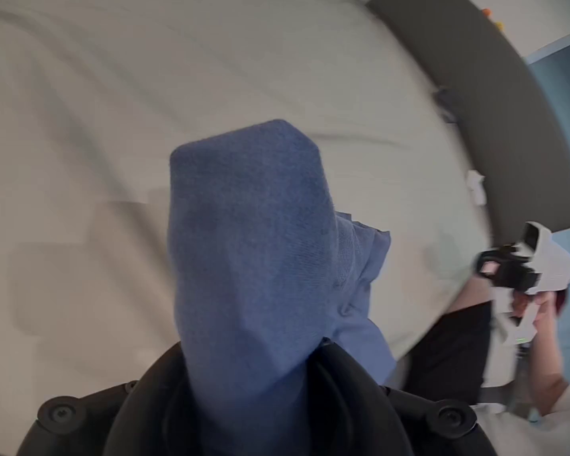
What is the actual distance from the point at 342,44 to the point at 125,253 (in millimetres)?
556

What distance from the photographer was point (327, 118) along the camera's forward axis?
27.4cm

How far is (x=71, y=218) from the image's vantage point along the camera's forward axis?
11.6cm

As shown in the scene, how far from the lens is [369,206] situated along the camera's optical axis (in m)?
0.27

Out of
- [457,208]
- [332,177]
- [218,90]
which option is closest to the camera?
[218,90]

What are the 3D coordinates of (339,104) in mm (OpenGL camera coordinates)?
(84, 182, -300)

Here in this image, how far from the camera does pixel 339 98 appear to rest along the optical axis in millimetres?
303

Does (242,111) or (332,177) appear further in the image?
(332,177)

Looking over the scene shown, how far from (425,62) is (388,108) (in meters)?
0.83

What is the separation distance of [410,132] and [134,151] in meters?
0.50

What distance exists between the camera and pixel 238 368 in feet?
0.21

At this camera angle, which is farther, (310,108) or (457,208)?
(457,208)

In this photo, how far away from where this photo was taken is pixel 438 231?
383 millimetres

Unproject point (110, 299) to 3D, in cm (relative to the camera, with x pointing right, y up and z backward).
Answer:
(-12.3, -5.2, -12.4)

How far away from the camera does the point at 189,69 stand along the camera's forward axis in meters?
0.19

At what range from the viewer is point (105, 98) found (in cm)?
13.8

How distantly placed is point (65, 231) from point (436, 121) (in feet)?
2.93

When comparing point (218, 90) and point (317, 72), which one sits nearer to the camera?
point (218, 90)

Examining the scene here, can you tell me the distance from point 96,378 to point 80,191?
0.14 meters

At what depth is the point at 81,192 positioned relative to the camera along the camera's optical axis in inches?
4.81

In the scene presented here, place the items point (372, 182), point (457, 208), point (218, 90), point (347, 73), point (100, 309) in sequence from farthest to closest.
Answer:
1. point (457, 208)
2. point (347, 73)
3. point (372, 182)
4. point (218, 90)
5. point (100, 309)

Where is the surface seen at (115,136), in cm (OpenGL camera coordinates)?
(-13.7, 7.7, -14.1)

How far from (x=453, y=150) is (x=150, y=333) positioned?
0.90 metres
